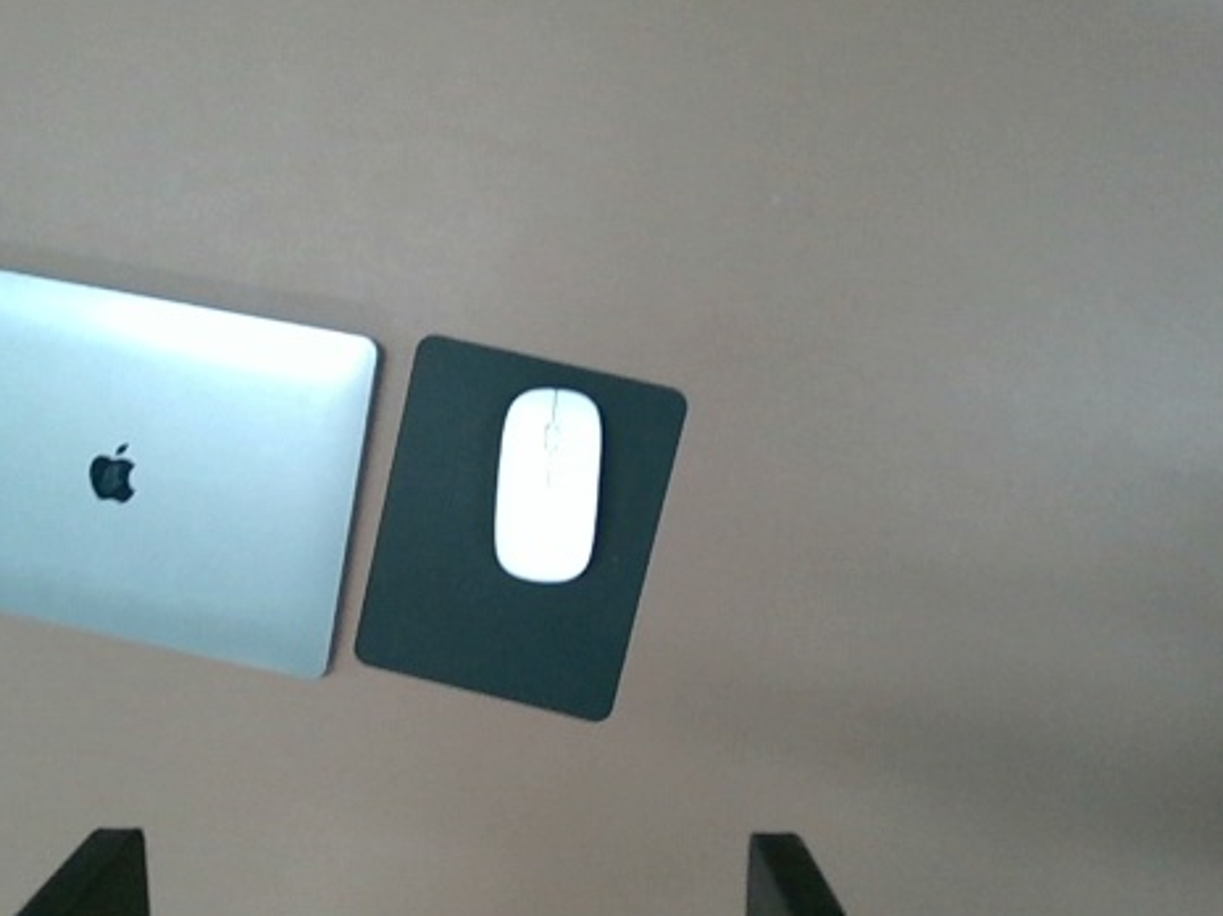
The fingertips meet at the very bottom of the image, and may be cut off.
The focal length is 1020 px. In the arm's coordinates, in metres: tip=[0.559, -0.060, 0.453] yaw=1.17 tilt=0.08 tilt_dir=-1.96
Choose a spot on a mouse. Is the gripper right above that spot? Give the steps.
Mouse: at (551, 430)
Going straight down, the gripper lands at: (552, 540)
Offset right in the picture ≈ 0.001 m
Offset up in the picture ≈ 0.064 m
Picture right, in the arm's axes = (cos(yaw), sin(yaw)) = (cos(1.17), sin(1.17)) = (0.390, 0.921)
Picture up, in the arm's axes = (-sin(yaw), cos(yaw)) = (-0.921, 0.390)
Move = offset right × picture right + offset up × picture up = 0.001 × (0.390, 0.921) + 0.064 × (-0.921, 0.390) = (-0.059, 0.026) m
New position = tip + move = (0.559, -0.060) + (-0.059, 0.026) = (0.500, -0.034) m
Distance to move = √((-0.059)² + 0.026²) = 0.064 m
Lined up (within 0.02 m)? 0.064 ≥ 0.02, so no
